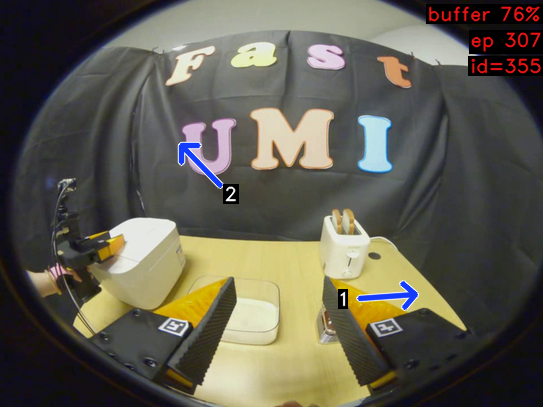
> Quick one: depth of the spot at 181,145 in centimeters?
73.9
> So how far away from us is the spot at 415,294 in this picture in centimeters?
34.7
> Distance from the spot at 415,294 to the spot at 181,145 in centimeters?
113.8
